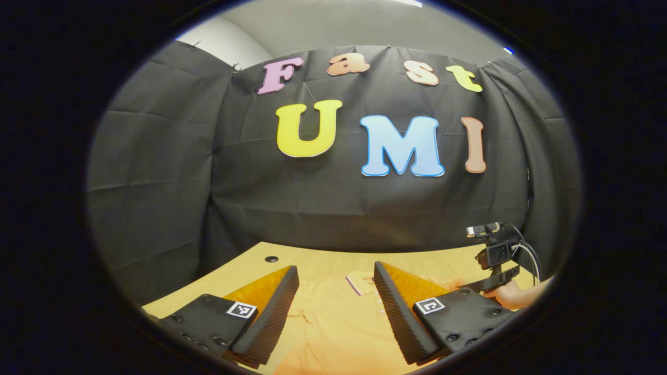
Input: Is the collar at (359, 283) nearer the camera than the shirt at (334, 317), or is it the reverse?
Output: the shirt
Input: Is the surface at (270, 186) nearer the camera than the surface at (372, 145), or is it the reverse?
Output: the surface at (372, 145)
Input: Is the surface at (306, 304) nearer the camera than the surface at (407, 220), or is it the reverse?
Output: the surface at (306, 304)
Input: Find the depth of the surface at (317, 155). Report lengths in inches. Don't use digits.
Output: twenty-eight inches
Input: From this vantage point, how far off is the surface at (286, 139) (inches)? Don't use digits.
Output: twenty-eight inches
